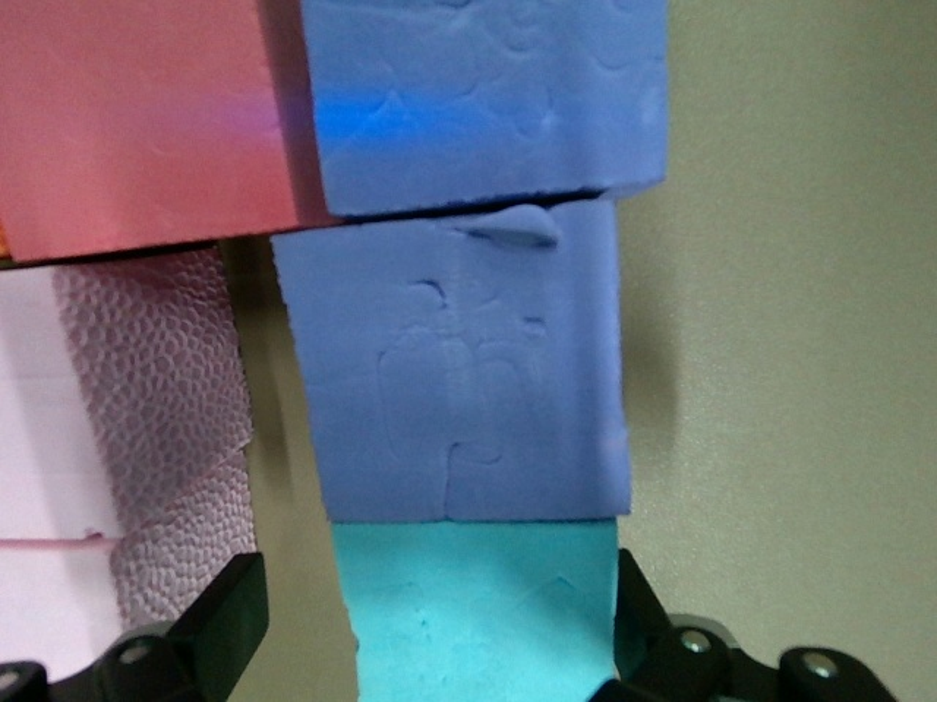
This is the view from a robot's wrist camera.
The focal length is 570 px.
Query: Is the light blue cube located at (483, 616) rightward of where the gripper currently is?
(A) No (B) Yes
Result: B
